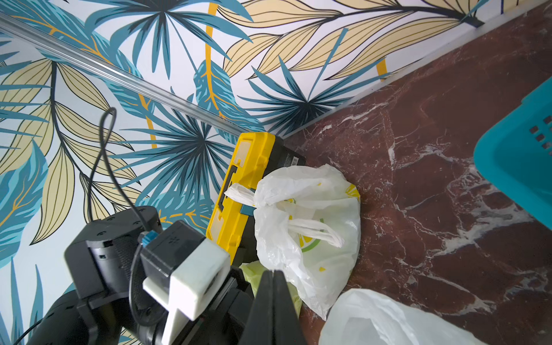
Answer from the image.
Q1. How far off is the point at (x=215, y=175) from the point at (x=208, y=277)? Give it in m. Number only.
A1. 0.655

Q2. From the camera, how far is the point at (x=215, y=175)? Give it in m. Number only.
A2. 0.741

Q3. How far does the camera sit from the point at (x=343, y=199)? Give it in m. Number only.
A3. 0.364

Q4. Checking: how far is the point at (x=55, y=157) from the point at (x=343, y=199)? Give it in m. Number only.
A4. 0.724

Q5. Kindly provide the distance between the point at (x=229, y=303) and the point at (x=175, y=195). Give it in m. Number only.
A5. 0.565

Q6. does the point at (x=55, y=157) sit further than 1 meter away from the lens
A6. no

